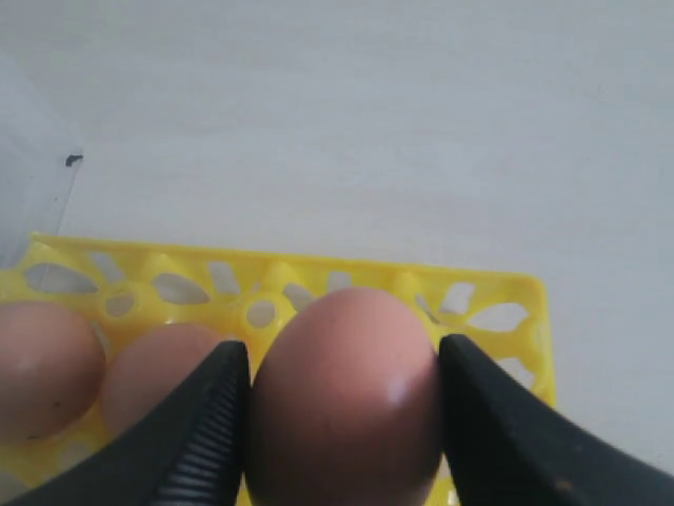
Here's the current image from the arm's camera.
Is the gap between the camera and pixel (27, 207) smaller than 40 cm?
yes
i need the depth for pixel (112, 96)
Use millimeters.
approx. 265 mm
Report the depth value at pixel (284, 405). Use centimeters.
approx. 10.0 cm
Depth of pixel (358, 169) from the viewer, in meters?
approx. 0.247 m
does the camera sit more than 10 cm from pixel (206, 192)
yes
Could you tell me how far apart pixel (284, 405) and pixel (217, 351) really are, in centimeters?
approx. 1.9 cm
